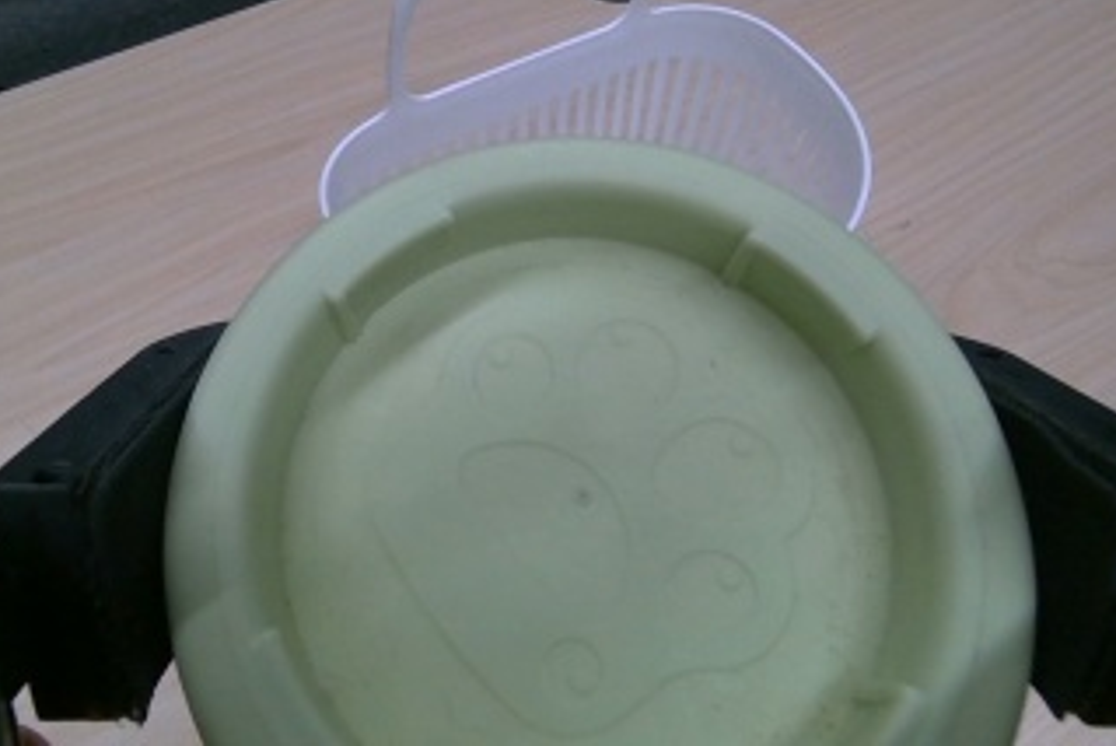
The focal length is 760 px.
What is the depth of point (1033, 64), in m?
0.392
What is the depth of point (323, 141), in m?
0.365
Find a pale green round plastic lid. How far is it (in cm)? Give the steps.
Pixel: (596, 495)
Edges: (183, 443), (1002, 443)
Size in the image = 1002 - 183 = 819 px
Actual size ≈ 7.4 cm
Distance from the camera = focal length * actual size / size in the image = 760 * 7.4 / 819 = 6.9 cm
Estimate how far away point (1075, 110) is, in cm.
37.3
